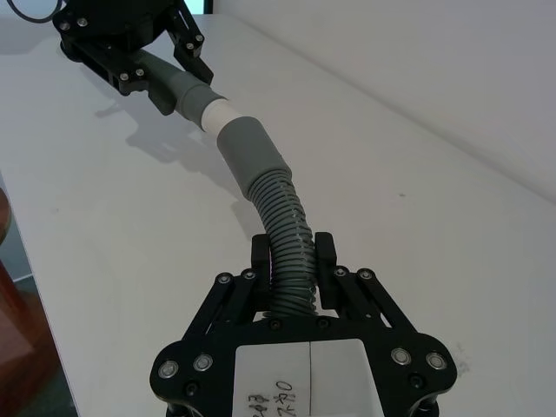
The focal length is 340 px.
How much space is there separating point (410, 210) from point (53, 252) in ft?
1.246

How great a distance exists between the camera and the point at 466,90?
48.9cm

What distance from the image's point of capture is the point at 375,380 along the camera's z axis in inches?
3.98

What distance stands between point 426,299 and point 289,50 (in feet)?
1.957

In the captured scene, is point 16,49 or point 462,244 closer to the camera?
point 462,244

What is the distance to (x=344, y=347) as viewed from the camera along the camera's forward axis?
0.112 meters

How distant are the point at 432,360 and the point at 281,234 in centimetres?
8.4

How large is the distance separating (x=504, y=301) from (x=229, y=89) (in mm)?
511

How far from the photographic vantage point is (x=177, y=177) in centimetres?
41.1

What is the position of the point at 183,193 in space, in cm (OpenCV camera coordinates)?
(-10.7, -1.8, 39.4)

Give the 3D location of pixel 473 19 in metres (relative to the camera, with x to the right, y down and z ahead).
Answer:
(0.258, -0.248, 0.443)

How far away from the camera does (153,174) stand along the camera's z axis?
41.5 centimetres

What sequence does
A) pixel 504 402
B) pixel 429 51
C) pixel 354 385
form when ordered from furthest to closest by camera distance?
1. pixel 429 51
2. pixel 504 402
3. pixel 354 385

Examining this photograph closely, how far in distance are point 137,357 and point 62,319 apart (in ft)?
0.255

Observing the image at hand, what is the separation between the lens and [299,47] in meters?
0.713

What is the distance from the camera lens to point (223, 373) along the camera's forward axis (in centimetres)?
10.6

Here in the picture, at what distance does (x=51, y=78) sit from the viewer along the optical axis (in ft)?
1.912

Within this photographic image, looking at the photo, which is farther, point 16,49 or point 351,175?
point 16,49

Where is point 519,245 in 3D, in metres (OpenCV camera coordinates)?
(0.256, 0.039, 0.358)

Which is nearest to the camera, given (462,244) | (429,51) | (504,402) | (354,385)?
(354,385)

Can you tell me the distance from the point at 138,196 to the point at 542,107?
0.506 meters

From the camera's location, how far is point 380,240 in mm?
360

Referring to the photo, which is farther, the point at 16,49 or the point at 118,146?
the point at 16,49
